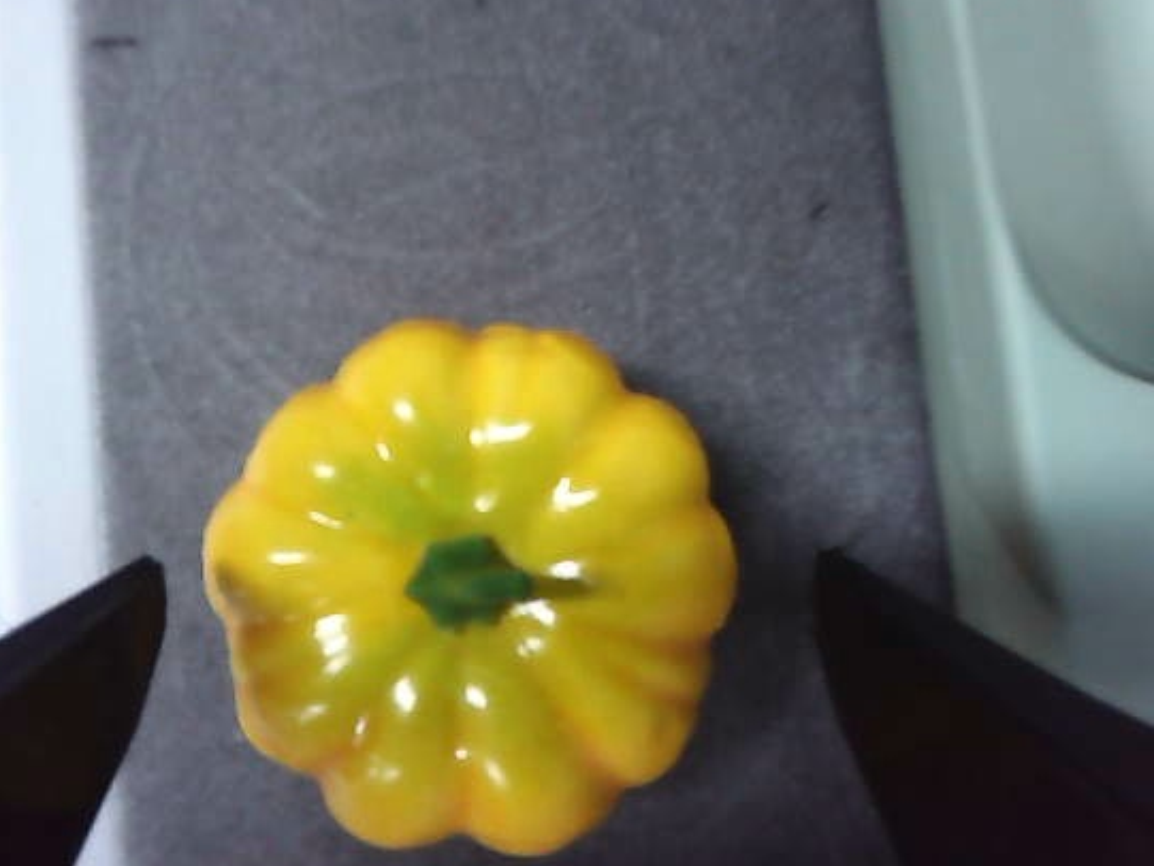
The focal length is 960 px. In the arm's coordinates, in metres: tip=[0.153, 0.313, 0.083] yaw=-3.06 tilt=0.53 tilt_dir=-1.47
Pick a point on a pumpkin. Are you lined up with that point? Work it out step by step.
Pumpkin: at (472, 583)
Going straight down, the gripper lands at: (495, 583)
Error right in the image ≈ -0.003 m
Error up in the image ≈ 0.000 m
Image right, in the arm's axes = (cos(yaw), sin(yaw)) = (cos(-3.06), sin(-3.06)) = (-0.997, -0.082)
Image up, in the arm's axes = (-sin(yaw), cos(yaw)) = (0.082, -0.997)
Move = error right × image right + error up × image up = -0.003 × (-0.997, -0.082) + 0.000 × (0.082, -0.997) = (0.003, 0.000) m
Target = tip + move = (0.153, 0.313) + (0.003, 0.000) = (0.156, 0.313) m
Distance to move = √(0.003² + 0.000²) = 0.003 m
Lined up (within 0.02 m)? 0.003 < 0.02, so yes
